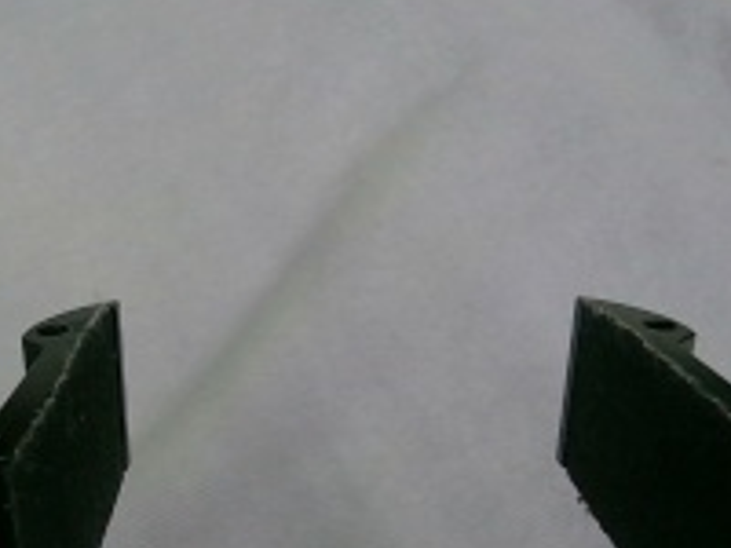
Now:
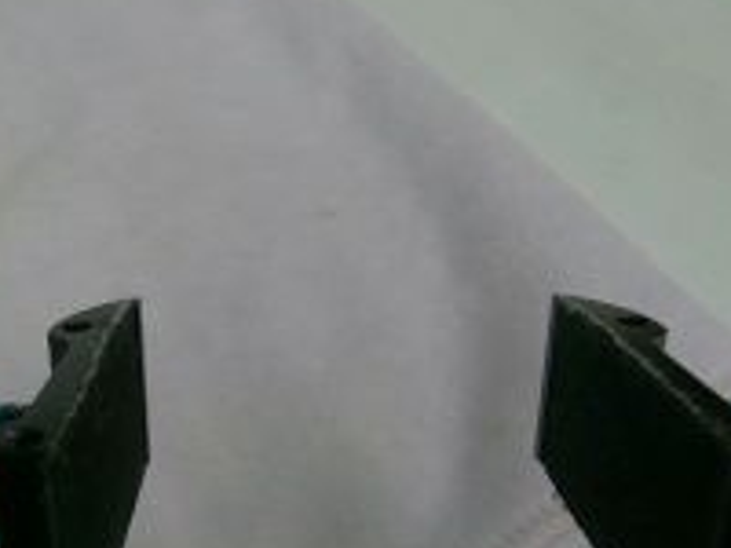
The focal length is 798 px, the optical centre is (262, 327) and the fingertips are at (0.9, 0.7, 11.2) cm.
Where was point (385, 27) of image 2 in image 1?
out of view
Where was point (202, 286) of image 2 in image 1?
[620, 211]
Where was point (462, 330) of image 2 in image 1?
out of view
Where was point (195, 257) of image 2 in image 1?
[611, 185]
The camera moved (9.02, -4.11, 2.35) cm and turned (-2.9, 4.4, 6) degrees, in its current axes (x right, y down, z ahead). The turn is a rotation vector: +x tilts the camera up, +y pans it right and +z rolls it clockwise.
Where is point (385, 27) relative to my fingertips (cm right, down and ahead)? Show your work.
In image 1: out of view, so can't triangulate
Estimated depth ~ 23.9 cm
Right of the camera = (x - centre x) * depth / focal length = (385 - 262) * 23.9 / 798 = 3.7 cm
Down from the camera = (y - centre y) * depth / focal length = (27 - 327) * 23.9 / 798 = -9.0 cm
Offset = (right, down, depth) - fingertips = (3.7, -9.0, 23.9) - (0.9, 0.7, 11.2) = (2.8, -9.7, 12.7) cm
Would the fingertips close on that exact spot? no
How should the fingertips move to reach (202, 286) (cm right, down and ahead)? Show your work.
In image 1: (620, 211)
Lens distortion: small
Corrected for the turn = (620, 211) rotated by (2.9, -4.4, -6) degrees = (536, 141)
Shift in x = 536 - 202 = 334 px
Pixels from centre = 536 - 262 = 274 px
Depth = (focal length * move right - pixels from centre * move ahead) / shift = (798 * 9.02 - 274 * 2.35) / 334 = (7197.96 - 643.9) / 334 = 6554.06 / 334 = 19.6 cm
Right of the camera = (x - centre x) * depth / focal length = (202 - 262) * 19.6 / 798 = -1.5 cm
Down from the camera = (y - centre y) * depth / focal length = (286 - 327) * 19.6 / 798 = -1.0 cm
Offset = (right, down, depth) - fingertips = (-1.5, -1.0, 19.6) - (0.9, 0.7, 11.2) = (-2.4, -1.7, 8.4) cm
Would the fingertips close on that exact spot? no
